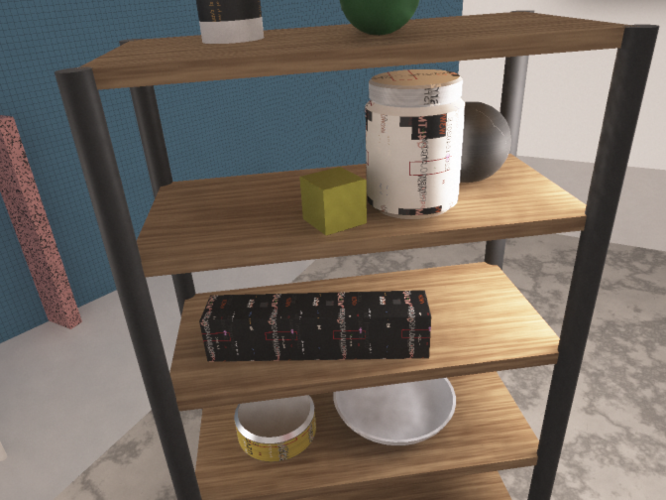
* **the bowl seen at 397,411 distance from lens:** 57.7 cm
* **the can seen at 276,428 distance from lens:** 52.3 cm
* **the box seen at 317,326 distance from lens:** 44.6 cm
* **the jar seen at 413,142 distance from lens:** 37.2 cm
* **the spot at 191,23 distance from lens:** 265.0 cm
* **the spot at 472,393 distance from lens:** 60.2 cm
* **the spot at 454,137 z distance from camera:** 38.1 cm
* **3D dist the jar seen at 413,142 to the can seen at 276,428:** 32.0 cm
